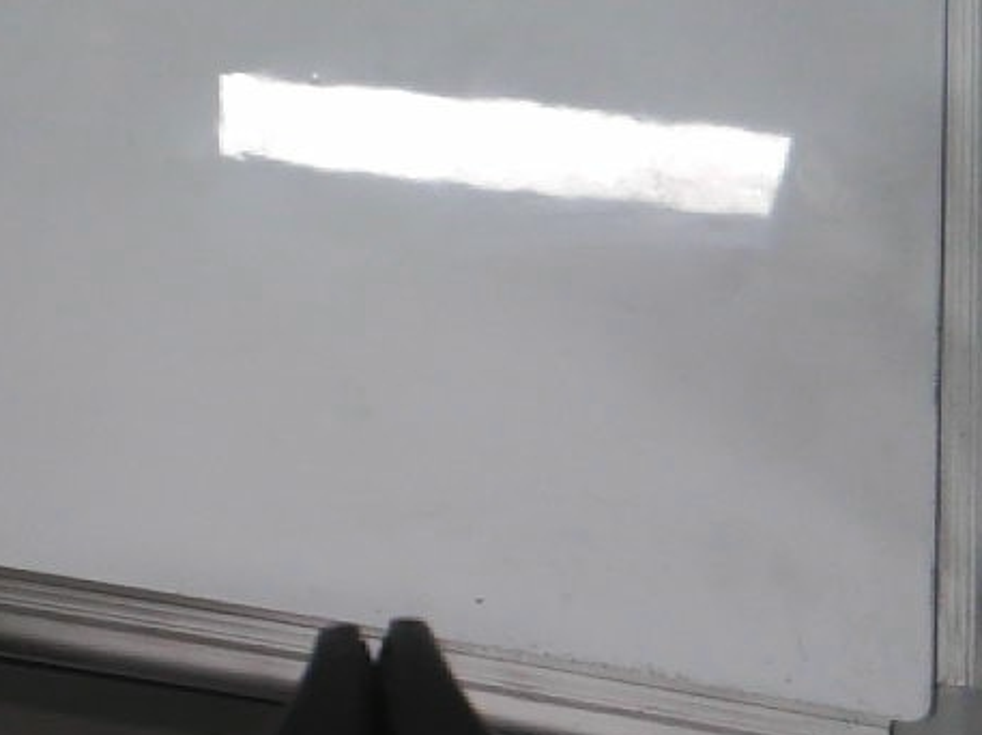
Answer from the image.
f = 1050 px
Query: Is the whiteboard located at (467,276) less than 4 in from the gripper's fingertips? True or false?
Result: False
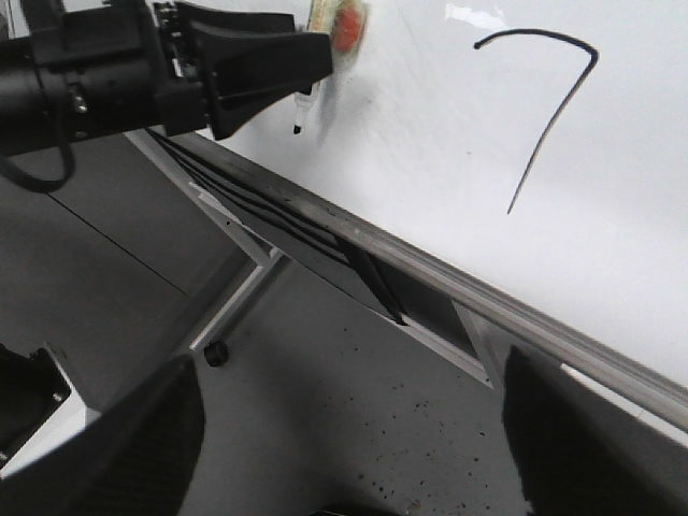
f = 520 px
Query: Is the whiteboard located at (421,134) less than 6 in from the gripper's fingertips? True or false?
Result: False
